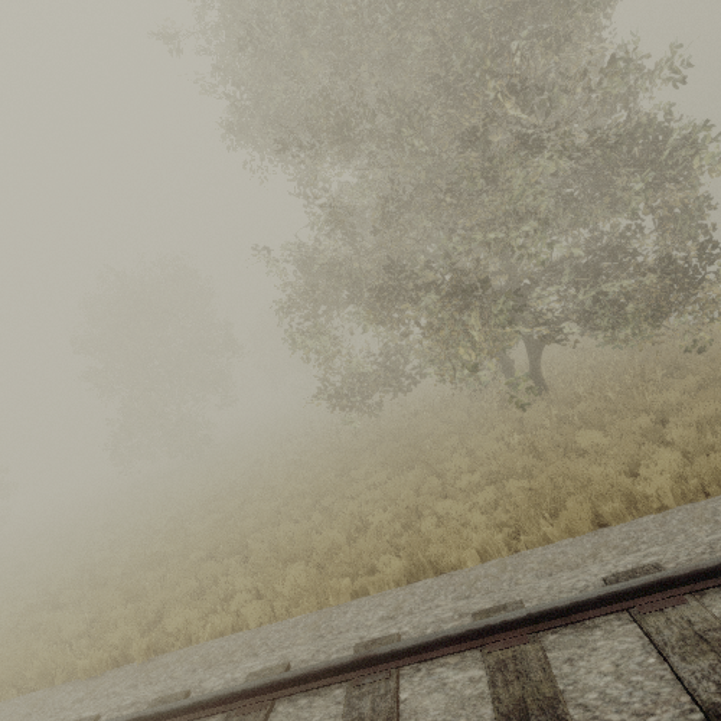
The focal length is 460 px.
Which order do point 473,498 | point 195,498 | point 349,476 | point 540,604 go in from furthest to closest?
point 195,498 → point 349,476 → point 473,498 → point 540,604

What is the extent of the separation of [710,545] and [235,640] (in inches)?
242

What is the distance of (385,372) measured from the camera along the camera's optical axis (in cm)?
1659

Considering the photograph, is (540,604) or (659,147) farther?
(659,147)

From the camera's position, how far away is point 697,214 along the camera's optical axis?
429 inches

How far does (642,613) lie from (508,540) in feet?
10.5

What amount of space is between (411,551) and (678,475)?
435cm

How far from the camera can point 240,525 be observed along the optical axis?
12524mm

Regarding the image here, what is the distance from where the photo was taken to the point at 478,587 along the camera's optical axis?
230 inches

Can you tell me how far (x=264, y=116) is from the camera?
13.7 meters

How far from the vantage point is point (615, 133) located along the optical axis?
29.6 feet

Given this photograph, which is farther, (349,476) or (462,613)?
(349,476)

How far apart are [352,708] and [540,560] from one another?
2.97 metres

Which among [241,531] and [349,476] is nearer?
[241,531]

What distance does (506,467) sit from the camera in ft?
31.6

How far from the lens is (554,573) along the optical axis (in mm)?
5583

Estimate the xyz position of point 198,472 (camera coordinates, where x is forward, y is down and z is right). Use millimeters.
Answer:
(27610, 6952, -10065)

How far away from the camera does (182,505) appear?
67.3ft

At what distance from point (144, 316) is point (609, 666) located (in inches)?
1254

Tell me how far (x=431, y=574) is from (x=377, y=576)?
0.86 m

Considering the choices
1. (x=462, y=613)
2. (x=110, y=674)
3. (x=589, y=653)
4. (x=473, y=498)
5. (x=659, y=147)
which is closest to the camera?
(x=589, y=653)

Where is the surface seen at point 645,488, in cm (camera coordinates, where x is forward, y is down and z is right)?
(699, 189, 413)
